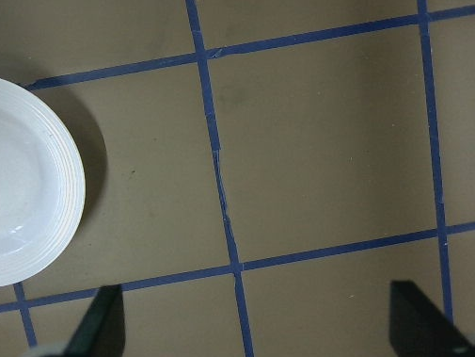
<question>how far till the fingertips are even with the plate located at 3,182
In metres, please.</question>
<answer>0.311 m.</answer>
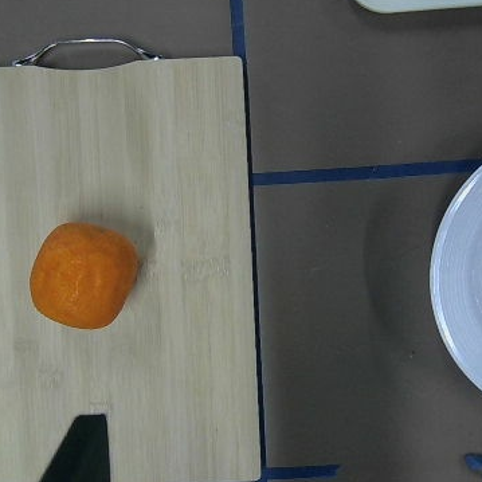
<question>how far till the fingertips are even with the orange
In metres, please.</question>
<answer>0.277 m.</answer>
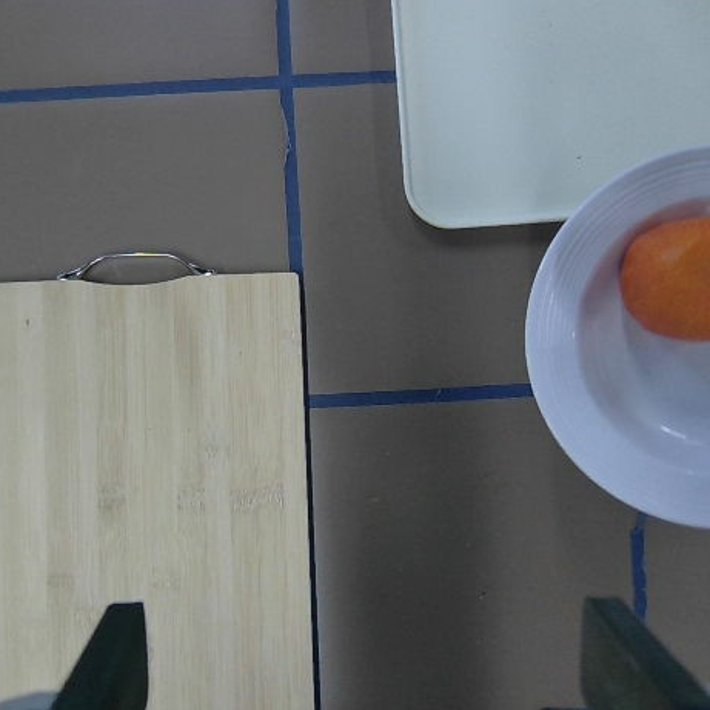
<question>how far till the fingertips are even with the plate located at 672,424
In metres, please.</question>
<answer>0.332 m.</answer>
